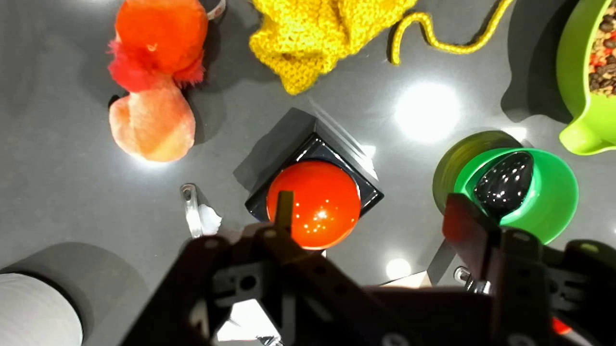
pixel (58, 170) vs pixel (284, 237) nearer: pixel (284, 237)
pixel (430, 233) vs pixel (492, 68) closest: pixel (492, 68)
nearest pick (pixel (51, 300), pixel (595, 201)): pixel (595, 201)
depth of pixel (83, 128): 419 mm
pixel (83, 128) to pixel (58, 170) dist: 70 mm
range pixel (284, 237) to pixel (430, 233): 364 mm
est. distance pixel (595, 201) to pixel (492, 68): 208 mm
